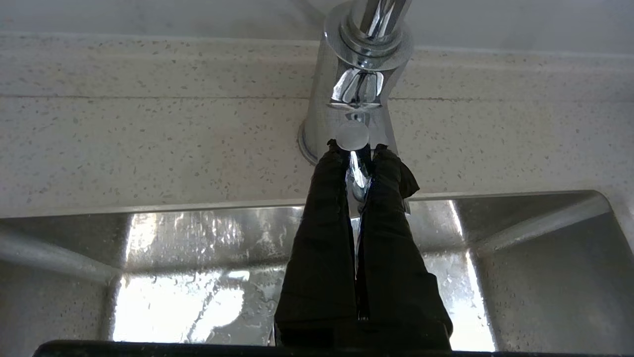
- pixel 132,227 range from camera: 10.0in.
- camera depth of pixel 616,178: 11.4in.
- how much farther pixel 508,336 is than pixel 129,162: 5.6in.
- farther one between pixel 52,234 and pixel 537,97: Pixel 537,97.
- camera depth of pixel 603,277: 11.0in.
